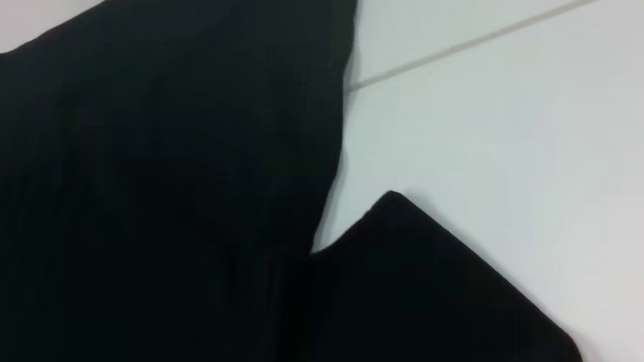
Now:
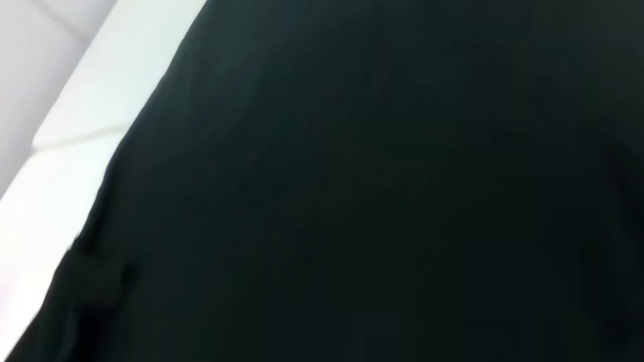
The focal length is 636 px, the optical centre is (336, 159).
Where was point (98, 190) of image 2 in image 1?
out of view
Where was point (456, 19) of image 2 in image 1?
[142, 145]
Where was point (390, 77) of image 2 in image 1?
[83, 200]
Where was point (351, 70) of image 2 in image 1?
[53, 196]
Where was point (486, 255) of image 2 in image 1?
[129, 350]
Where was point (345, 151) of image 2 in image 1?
[34, 273]
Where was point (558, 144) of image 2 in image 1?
[195, 243]
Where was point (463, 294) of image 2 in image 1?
out of view
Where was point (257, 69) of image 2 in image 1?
out of view
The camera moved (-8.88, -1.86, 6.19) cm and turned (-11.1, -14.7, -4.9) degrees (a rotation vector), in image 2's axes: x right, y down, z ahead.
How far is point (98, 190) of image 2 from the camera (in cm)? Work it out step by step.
Match in image 1: out of view, so can't triangulate
Depth: about 56.5 cm
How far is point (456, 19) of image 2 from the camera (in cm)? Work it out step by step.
Match in image 1: (142, 145)
Lens distortion: small
Without the rotation = (142, 145) rotated by (11.1, 14.7, 4.9) degrees = (316, 13)
Disparity in x = 316 - 456 = -140 px
Pixels from centre = 316 - 336 = -20 px
Depth = (focal length * move right - pixels from centre * move ahead) / disparity = (636 * (-8.88) - (-20) * 6.19) / (-140) = (-5647.68 - (-123.8)) / (-140) = -5523.88 / (-140) = 39.5 cm
